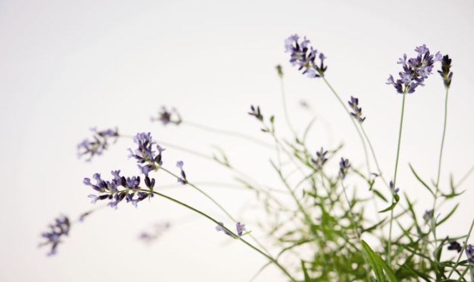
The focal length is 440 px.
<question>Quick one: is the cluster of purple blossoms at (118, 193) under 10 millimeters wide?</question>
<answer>No</answer>
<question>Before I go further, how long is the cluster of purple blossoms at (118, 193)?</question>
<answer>Taking its longest dimension, the cluster of purple blossoms at (118, 193) measures about 39 millimeters.</answer>
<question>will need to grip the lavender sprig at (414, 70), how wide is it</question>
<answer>A gripper closing on the lavender sprig at (414, 70) needs an opening of about 19 millimeters.</answer>
